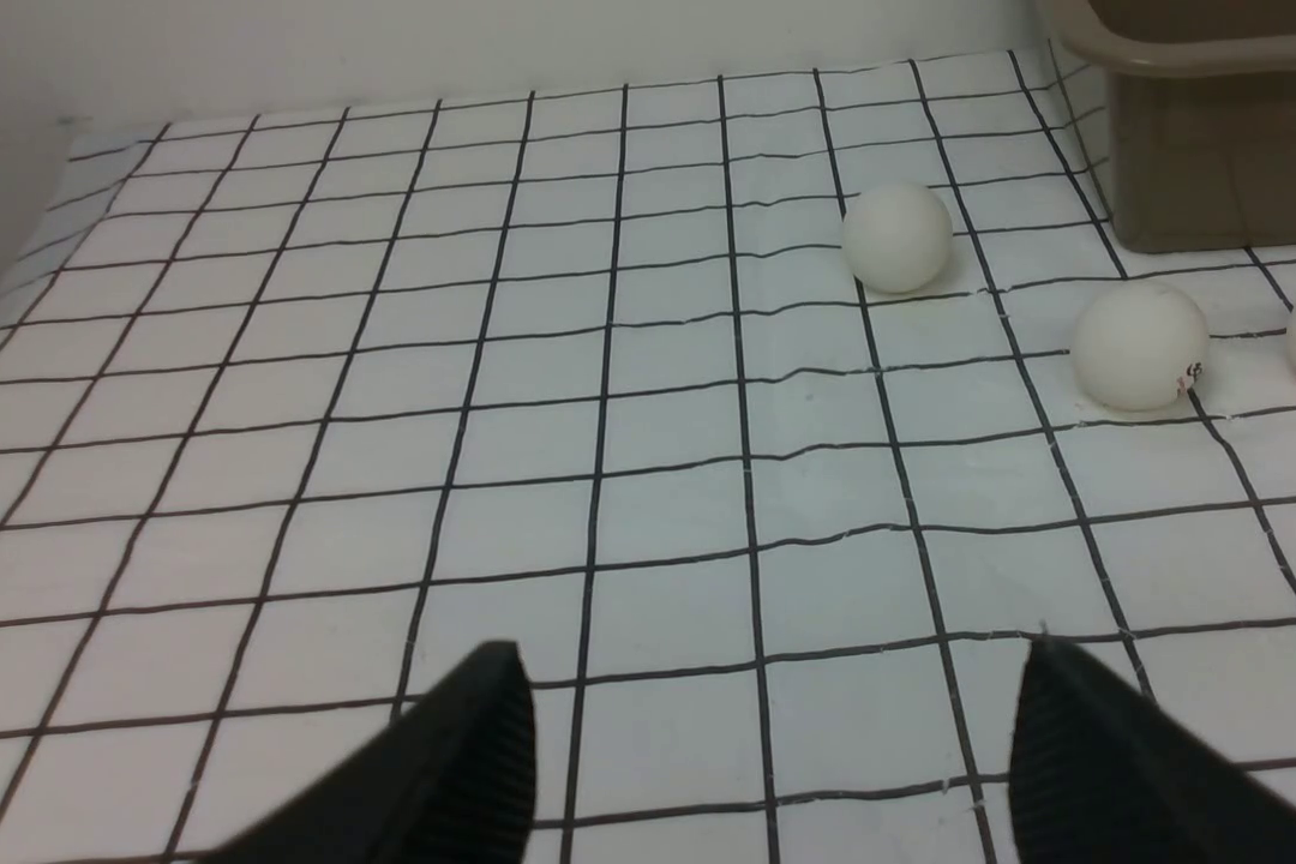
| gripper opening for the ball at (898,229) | 3.9 centimetres |
